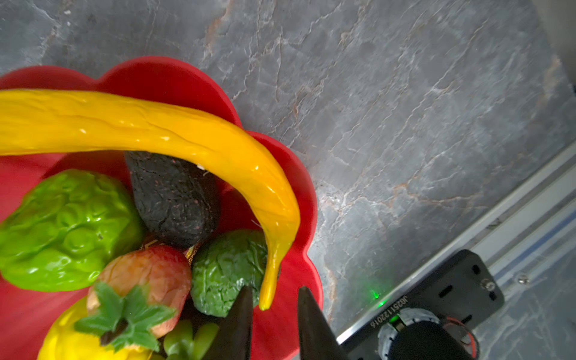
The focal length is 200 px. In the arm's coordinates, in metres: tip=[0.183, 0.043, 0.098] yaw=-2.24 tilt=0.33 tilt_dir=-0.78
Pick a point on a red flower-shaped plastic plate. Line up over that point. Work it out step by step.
Red flower-shaped plastic plate: at (159, 79)
Spot straight below the gripper: (271, 265)
Error right in the image ≈ -0.068 m
Error up in the image ≈ 0.103 m
Image right, in the arm's axes = (cos(yaw), sin(yaw)) = (cos(-2.24), sin(-2.24)) = (-0.620, -0.784)
Image up, in the arm's axes = (-sin(yaw), cos(yaw)) = (0.784, -0.620)
Move = error right × image right + error up × image up = -0.068 × (-0.620, -0.784) + 0.103 × (0.784, -0.620) = (0.123, -0.011) m
Target = tip + move = (0.183, 0.043) + (0.123, -0.011) = (0.306, 0.032) m
Length of the move = √(0.123² + (-0.011)²) = 0.123 m
Lined up before moving (within 0.02 m)? 0.123 ≥ 0.02, so no
